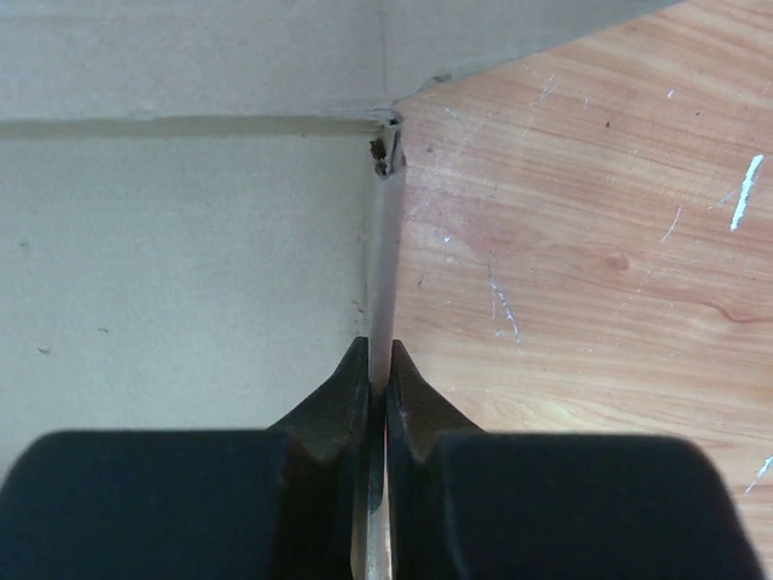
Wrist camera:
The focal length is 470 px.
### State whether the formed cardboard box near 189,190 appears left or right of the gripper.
left

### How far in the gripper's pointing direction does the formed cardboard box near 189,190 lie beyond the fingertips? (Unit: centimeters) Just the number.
3.4

